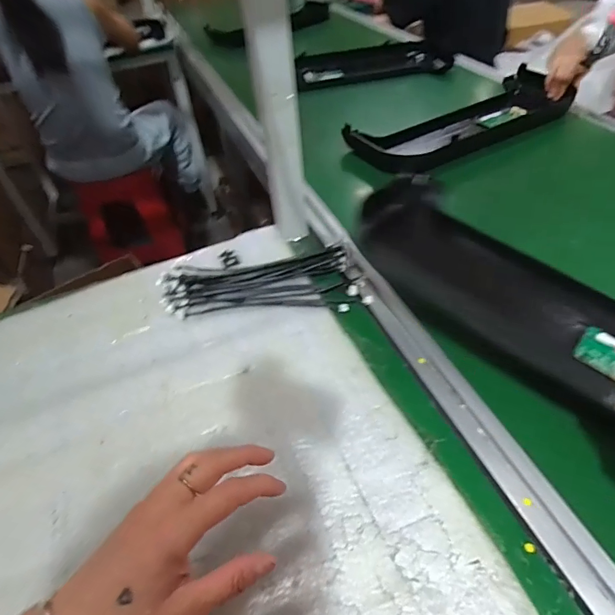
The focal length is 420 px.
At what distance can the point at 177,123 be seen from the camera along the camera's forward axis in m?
1.822

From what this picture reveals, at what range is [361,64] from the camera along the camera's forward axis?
116.3cm

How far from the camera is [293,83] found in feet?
1.667

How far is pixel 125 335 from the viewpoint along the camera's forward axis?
20.64 inches

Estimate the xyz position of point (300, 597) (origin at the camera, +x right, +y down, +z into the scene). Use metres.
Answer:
(-0.005, 0.226, 0.326)

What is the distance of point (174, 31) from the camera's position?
1657 mm

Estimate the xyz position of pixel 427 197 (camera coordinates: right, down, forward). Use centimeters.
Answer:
(15.9, -14.7, 55.6)

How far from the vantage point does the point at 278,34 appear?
468mm

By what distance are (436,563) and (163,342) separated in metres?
0.368

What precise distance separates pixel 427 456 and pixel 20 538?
371 millimetres

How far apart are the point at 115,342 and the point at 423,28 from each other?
1.878 metres

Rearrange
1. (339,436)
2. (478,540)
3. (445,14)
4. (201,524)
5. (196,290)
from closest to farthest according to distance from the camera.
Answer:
(201,524), (478,540), (339,436), (196,290), (445,14)

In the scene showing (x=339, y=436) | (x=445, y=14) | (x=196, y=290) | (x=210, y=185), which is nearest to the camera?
(x=339, y=436)

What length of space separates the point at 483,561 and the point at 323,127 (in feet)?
3.644

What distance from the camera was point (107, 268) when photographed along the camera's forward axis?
1.188 m

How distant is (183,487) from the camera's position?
26.3 centimetres

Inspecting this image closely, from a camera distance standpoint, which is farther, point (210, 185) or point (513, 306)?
point (210, 185)

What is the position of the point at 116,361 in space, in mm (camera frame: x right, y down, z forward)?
(-227, 65, 497)

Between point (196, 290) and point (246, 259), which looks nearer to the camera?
point (196, 290)

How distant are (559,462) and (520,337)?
125 mm

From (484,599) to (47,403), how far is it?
458 mm

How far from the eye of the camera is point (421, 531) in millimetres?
350

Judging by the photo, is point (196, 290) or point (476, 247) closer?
point (476, 247)
